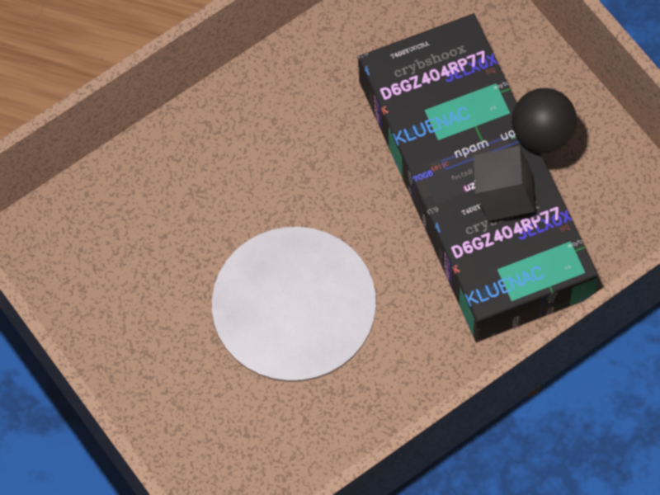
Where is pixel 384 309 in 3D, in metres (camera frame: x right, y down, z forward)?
(0.034, 0.038, 1.546)

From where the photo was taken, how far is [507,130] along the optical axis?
154.8 cm

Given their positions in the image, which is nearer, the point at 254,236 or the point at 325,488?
the point at 325,488

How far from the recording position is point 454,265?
1.515 meters

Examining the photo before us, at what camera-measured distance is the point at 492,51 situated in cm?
161.1

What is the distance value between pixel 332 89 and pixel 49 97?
18.2cm

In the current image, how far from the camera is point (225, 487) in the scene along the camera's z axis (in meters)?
1.506

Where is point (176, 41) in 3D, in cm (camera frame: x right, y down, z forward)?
(-9.5, -12.7, 154.4)

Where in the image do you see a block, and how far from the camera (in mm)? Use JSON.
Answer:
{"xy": [503, 183], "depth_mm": 1493}

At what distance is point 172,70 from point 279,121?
7.7cm

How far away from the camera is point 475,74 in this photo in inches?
61.53

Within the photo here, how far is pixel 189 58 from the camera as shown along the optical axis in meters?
1.575

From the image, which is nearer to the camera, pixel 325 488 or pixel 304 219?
pixel 325 488

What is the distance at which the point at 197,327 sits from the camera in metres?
1.546

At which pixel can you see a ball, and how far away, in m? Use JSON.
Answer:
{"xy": [544, 120], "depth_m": 1.510}

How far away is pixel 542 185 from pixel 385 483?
20.9cm

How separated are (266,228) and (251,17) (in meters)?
0.134

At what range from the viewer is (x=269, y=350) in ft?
5.033
